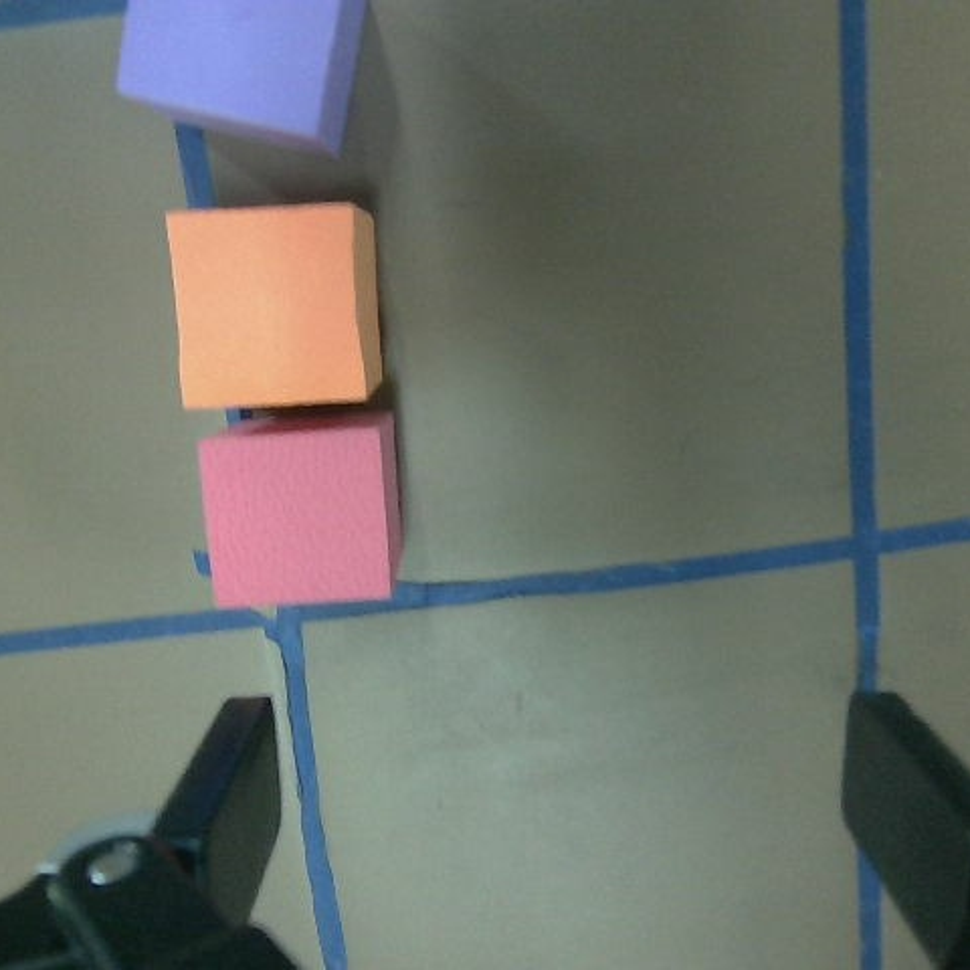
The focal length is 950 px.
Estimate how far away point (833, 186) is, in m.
0.349
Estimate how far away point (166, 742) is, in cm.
39.7
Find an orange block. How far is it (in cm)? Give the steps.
Pixel: (277, 283)
Endpoints: (269, 208), (281, 405)
Size in the image = √((281 - 269)² + (405 - 208)²) = 197 px
Physical size ≈ 6.2 cm
Depth = focal length · physical size / size in the image = 950 · 6.2 / 197 = 29.9 cm
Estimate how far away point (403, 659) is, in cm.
38.9
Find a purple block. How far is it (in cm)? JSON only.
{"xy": [255, 69], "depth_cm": 27.7}
